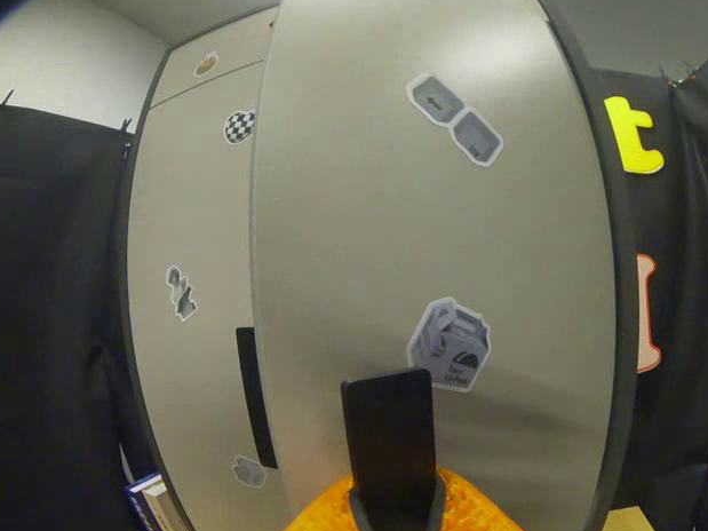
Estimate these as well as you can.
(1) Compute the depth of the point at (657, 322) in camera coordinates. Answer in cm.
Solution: The camera sees the point at (657, 322) at a depth of 61 cm.
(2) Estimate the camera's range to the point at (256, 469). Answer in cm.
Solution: The point at (256, 469) is at a depth of 31 cm.
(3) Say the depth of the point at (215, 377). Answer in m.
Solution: Along the camera's viewing axis, the point at (215, 377) is 0.33 m out.
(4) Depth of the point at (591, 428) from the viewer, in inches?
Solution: Seen from the camera, the point at (591, 428) lies at a depth of 8 in.
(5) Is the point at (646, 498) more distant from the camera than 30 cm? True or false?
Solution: True
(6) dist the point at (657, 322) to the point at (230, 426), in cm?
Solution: The estimated distance from the point at (230, 426) to the point at (657, 322) is 86 cm.
